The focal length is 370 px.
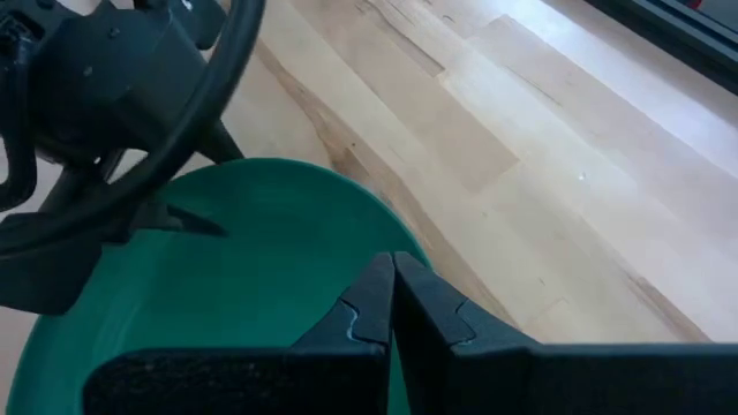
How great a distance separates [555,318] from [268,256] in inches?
6.76

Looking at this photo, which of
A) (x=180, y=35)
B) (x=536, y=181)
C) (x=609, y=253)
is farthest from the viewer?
(x=536, y=181)

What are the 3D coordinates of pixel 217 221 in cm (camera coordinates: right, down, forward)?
(-9.0, 1.1, 22.5)

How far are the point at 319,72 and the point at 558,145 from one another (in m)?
0.195

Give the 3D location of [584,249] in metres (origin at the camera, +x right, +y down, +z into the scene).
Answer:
(0.129, 0.027, 0.223)

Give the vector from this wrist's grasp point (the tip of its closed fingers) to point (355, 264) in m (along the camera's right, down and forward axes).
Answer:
(-0.017, 0.016, 0.105)

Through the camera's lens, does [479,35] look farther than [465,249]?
Yes

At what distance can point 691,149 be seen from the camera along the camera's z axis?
23.6cm

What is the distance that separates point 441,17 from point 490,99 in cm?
9.6

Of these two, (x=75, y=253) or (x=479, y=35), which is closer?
(x=75, y=253)

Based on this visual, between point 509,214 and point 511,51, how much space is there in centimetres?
13.8

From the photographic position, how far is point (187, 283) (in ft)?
0.763

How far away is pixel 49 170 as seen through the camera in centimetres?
32.7

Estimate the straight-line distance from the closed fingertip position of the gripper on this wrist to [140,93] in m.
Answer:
0.114

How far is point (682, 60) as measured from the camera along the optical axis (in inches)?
10.30

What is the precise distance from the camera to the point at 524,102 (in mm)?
272

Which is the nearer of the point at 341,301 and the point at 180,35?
the point at 341,301

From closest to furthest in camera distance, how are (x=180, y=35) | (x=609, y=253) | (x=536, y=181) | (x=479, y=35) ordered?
(x=180, y=35), (x=609, y=253), (x=536, y=181), (x=479, y=35)

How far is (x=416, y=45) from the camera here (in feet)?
1.021

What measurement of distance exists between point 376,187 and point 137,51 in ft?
0.535

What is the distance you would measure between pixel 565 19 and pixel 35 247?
364mm

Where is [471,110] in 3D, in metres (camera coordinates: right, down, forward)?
(0.076, -0.069, 0.277)

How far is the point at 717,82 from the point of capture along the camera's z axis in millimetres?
250

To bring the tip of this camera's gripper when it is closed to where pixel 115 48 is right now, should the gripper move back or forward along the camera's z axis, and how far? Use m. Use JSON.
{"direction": "forward", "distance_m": 0.031}

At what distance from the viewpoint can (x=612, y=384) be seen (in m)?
0.036

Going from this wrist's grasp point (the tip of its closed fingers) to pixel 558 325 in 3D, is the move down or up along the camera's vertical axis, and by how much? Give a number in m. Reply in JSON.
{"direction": "down", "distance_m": 0.050}

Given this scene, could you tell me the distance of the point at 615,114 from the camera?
0.837 ft
